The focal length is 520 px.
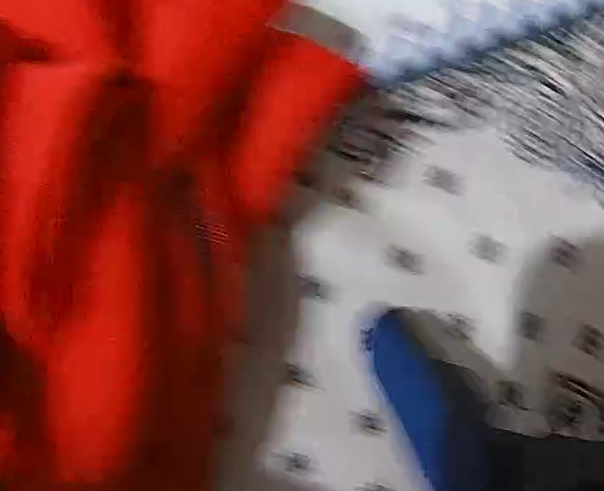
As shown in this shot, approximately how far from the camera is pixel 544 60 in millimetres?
112

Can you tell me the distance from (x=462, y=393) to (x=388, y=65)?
0.081 meters

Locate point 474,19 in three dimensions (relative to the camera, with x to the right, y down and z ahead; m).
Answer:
(0.046, -0.054, 0.118)

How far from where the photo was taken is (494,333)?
0.359 feet

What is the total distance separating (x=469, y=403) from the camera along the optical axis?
0.274 ft

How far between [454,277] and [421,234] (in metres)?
0.012

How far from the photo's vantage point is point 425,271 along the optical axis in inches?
4.57

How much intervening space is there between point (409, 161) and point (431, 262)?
0.024 meters

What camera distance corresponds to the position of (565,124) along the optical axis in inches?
4.32

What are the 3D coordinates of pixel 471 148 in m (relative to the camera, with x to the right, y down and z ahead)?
(0.040, -0.021, 0.116)

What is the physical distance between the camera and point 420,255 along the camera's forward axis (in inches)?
4.59

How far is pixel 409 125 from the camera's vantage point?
123 millimetres

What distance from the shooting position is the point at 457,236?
4.49 inches

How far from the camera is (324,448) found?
0.117 metres

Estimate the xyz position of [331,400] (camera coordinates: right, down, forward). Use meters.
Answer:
(0.008, 0.036, 0.119)

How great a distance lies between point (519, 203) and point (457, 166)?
17 mm
